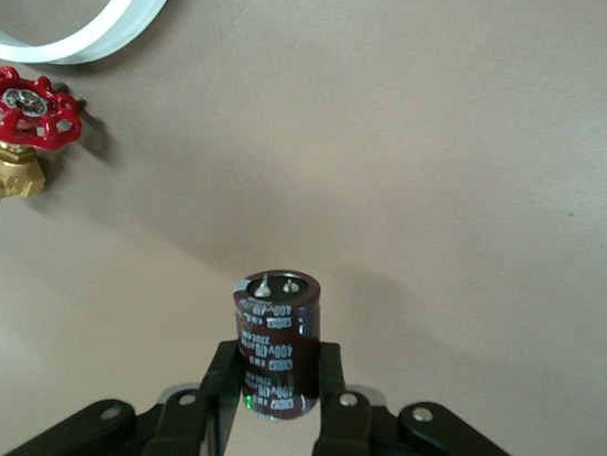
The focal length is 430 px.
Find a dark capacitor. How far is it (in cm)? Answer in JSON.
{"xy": [276, 343], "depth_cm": 13.9}
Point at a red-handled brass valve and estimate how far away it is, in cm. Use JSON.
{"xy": [8, 133], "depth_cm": 18.9}
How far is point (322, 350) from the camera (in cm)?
15.2
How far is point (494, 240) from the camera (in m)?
0.199
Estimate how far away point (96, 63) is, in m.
0.219
